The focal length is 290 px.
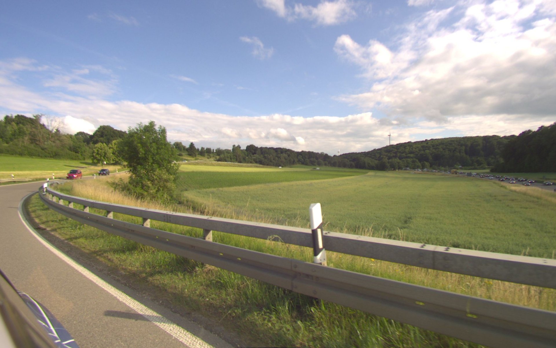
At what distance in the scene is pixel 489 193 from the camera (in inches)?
2779

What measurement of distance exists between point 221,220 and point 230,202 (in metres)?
12.0

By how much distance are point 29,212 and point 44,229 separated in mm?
6079

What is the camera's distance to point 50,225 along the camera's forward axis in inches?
354

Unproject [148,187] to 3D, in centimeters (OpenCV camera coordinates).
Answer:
(-1030, 114, 2379)

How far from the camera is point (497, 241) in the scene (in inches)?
955

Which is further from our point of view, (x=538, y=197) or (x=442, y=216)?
(x=538, y=197)

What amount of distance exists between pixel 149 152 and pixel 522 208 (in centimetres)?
5565

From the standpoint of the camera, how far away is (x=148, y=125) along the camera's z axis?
26769 millimetres

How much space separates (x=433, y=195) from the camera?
72709mm

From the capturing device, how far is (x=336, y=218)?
121 feet

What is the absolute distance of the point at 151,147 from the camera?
25.0 meters

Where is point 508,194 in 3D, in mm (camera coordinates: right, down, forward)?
(51529, 4643, 63301)

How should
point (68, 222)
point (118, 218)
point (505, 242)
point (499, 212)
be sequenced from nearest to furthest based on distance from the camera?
point (68, 222)
point (118, 218)
point (505, 242)
point (499, 212)

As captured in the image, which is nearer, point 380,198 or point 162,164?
point 162,164

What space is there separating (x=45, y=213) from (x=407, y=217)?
135 feet

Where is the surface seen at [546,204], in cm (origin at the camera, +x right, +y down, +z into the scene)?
(4497, 505, 4761)

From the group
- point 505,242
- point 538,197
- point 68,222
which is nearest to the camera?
point 68,222

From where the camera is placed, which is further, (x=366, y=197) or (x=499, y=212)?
(x=366, y=197)

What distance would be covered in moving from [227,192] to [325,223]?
99.4 ft

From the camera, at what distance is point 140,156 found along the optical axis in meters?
24.2

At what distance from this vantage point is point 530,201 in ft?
174

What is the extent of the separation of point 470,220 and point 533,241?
11735mm
